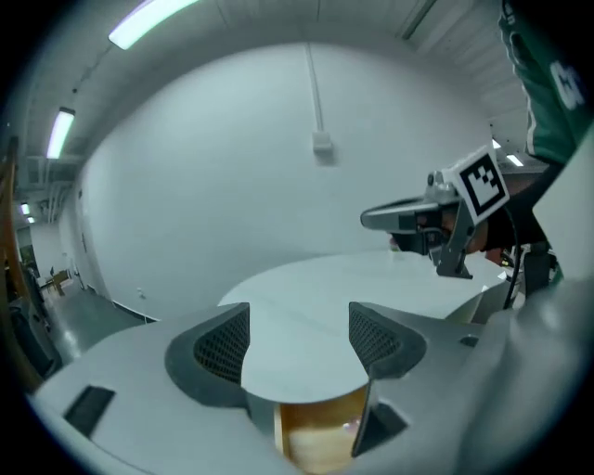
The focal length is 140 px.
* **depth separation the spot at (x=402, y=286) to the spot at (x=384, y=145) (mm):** 242
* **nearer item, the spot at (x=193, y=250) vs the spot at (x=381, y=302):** spot at (x=381, y=302)
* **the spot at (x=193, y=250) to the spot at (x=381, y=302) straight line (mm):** 1011
